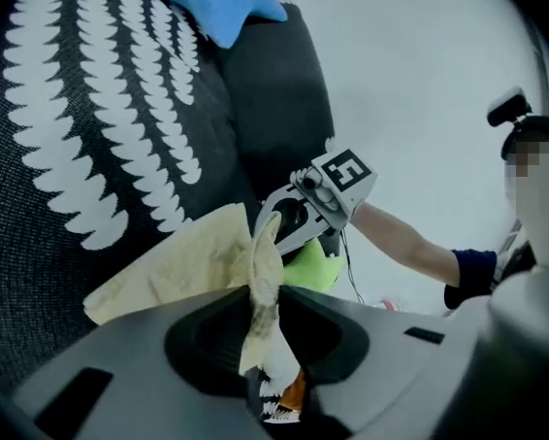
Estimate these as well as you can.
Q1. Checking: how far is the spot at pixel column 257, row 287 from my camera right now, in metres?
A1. Roughly 0.096 metres.

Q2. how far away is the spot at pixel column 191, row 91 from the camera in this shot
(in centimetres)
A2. Looks like 16.3 centimetres.

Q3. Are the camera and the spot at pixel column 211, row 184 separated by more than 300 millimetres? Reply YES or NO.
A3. NO.

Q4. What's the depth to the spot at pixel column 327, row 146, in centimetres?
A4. Roughly 38.6 centimetres from the viewpoint.

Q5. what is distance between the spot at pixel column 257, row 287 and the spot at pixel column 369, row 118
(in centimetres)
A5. It's about 56.6 centimetres.

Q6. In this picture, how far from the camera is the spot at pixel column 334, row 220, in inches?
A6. Roughly 7.7 inches.

